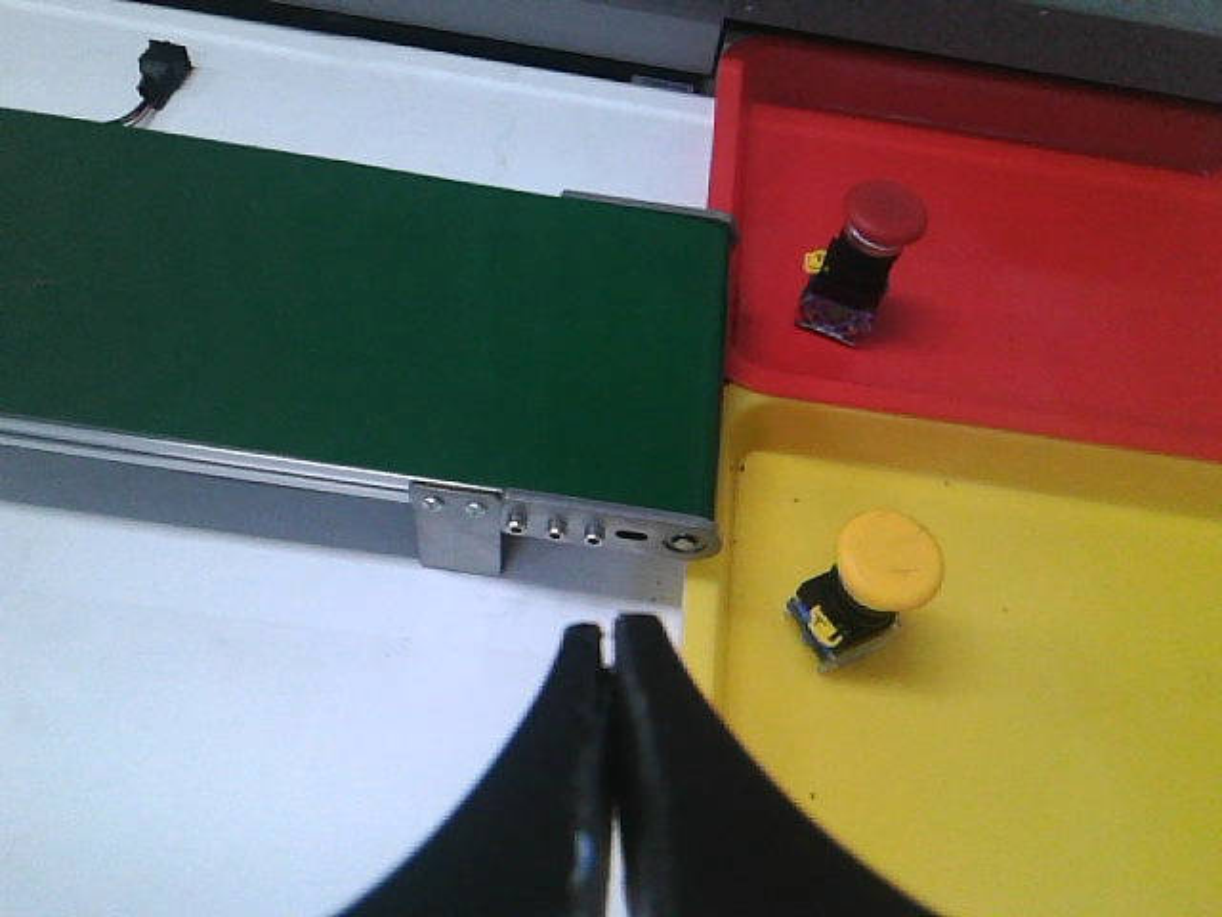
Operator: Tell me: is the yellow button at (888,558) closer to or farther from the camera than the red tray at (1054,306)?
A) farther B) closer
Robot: B) closer
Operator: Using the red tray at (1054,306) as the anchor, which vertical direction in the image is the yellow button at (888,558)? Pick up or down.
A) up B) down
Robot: B) down
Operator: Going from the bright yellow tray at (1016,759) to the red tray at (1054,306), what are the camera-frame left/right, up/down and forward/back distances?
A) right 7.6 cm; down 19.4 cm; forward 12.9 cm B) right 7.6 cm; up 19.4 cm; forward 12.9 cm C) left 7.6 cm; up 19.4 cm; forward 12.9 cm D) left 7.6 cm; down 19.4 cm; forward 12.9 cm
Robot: B) right 7.6 cm; up 19.4 cm; forward 12.9 cm
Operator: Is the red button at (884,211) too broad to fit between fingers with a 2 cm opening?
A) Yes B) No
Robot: A) Yes
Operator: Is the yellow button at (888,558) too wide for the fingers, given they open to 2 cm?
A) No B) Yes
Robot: B) Yes
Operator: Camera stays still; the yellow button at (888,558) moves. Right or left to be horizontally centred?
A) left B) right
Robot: A) left
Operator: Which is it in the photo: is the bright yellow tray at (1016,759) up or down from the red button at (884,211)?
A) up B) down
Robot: B) down
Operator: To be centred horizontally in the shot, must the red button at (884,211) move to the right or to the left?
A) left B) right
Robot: A) left
